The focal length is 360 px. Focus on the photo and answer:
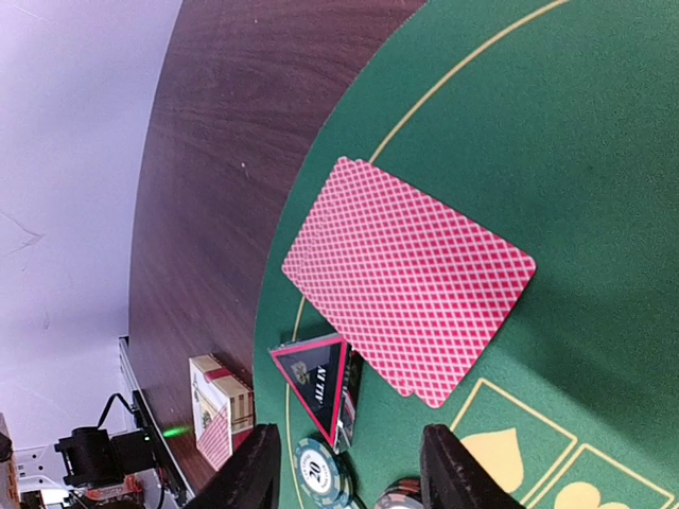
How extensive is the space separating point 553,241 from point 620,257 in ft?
0.074

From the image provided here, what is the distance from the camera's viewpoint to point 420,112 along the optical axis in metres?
0.131

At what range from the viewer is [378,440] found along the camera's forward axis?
150mm

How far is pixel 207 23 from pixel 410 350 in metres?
0.336

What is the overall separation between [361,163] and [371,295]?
56mm

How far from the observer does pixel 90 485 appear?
32.9 centimetres

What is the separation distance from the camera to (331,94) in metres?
0.168

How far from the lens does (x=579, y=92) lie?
0.292 ft

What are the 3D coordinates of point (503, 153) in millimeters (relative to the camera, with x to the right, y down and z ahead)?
(53, -33, 110)

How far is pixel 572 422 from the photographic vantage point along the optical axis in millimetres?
93

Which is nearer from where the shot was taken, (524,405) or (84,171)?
(524,405)

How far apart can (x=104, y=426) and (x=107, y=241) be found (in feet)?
1.402

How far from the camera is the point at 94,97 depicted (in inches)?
14.25

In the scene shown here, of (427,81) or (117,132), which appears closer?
(427,81)

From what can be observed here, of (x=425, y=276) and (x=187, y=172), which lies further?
(x=187, y=172)

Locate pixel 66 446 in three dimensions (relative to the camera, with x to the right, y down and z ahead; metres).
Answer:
(-0.373, 0.261, 0.331)

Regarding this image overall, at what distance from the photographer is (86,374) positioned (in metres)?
0.538
